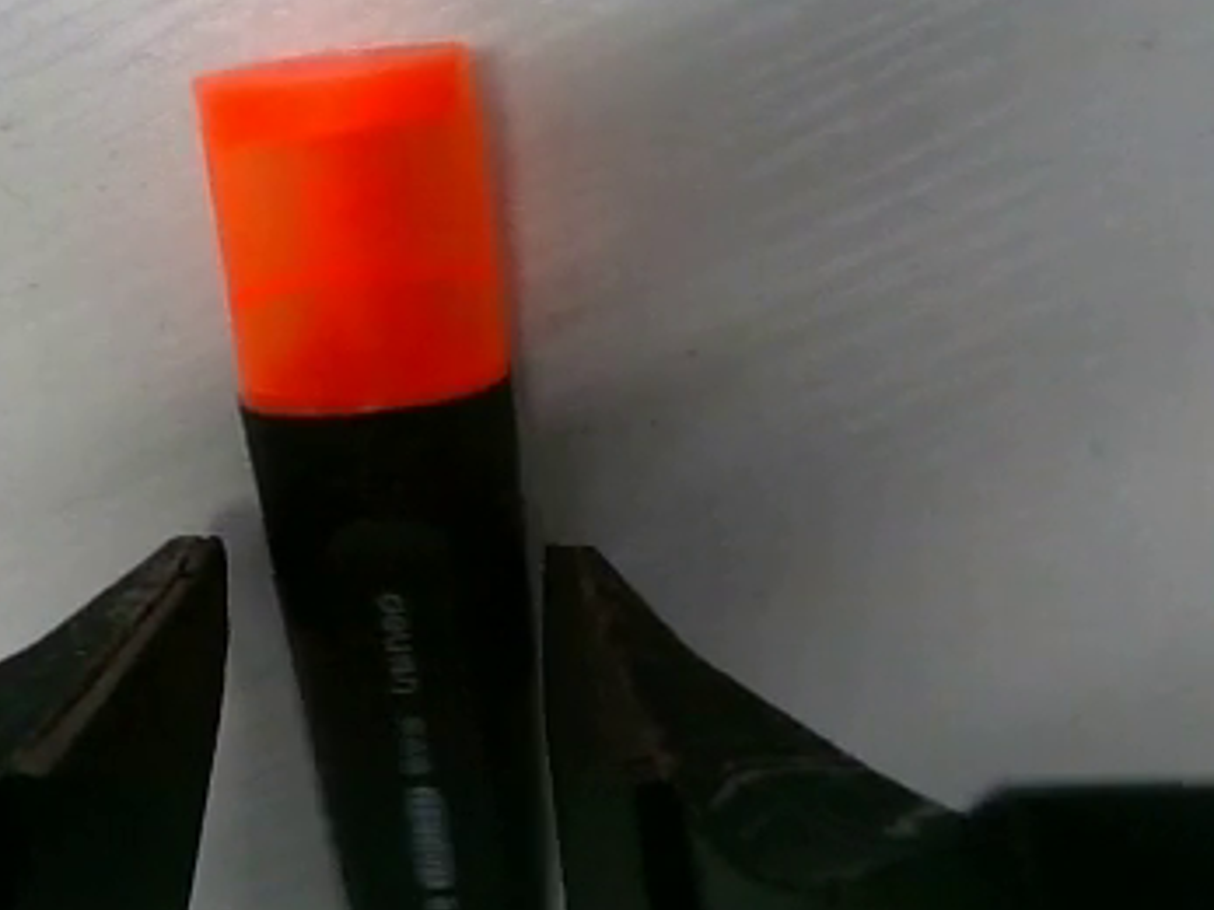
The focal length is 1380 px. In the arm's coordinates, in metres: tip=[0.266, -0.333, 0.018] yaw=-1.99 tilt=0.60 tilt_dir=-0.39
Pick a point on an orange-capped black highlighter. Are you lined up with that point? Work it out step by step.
Orange-capped black highlighter: pixel (369, 477)
Going straight down, the gripper lands at: (379, 573)
Offset right in the picture ≈ 0.000 m
Offset up in the picture ≈ 0.015 m
Picture right, in the arm's axes = (cos(yaw), sin(yaw)) = (cos(-1.99), sin(-1.99)) = (-0.407, -0.913)
Picture up, in the arm's axes = (-sin(yaw), cos(yaw)) = (0.913, -0.407)
Move = offset right · picture right + offset up · picture up = 0.000 · (-0.407, -0.913) + 0.015 · (0.913, -0.407) = (0.014, -0.006) m
Target = tip + move = (0.266, -0.333) + (0.014, -0.006) = (0.280, -0.339) m
Distance to move = √(0.014² + (-0.006)²) = 0.015 m
Lined up (within 0.02 m)? 0.015 < 0.02, so yes
